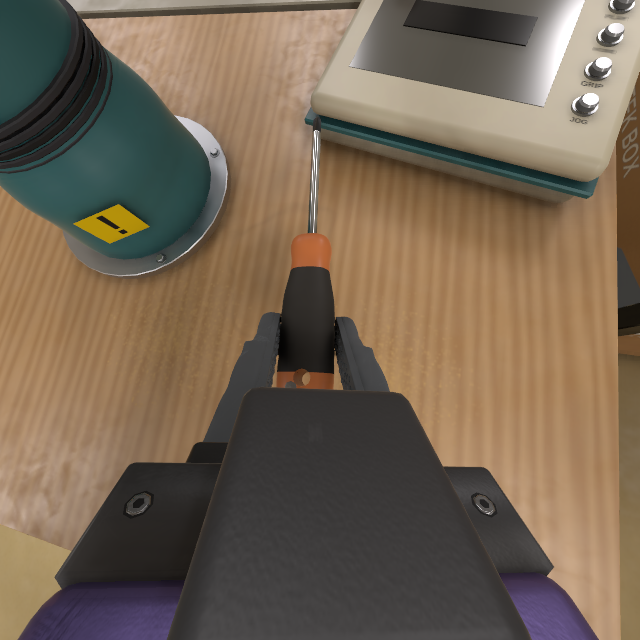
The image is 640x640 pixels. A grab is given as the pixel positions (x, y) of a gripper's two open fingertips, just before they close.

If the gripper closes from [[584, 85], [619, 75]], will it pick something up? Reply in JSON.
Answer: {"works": false, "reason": "slips"}

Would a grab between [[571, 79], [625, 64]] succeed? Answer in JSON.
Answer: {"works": true}

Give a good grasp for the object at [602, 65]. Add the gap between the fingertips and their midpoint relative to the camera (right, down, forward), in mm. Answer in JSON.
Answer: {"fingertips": [[566, 80], [628, 61]], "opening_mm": 55, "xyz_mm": [260, -234, 250]}

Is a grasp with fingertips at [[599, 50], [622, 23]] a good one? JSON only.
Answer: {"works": true}

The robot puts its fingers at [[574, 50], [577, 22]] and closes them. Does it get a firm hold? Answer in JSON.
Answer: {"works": false, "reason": "misses"}

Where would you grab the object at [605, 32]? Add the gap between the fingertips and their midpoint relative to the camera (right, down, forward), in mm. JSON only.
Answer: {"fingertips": [[589, 29], [630, 43]], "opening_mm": 39, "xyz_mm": [278, -272, 255]}

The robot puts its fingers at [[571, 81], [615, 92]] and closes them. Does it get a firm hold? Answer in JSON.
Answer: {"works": false, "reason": "misses"}

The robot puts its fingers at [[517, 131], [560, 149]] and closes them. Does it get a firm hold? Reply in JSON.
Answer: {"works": false, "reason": "misses"}

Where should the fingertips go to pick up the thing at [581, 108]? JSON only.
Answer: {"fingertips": [[563, 96], [605, 115]]}

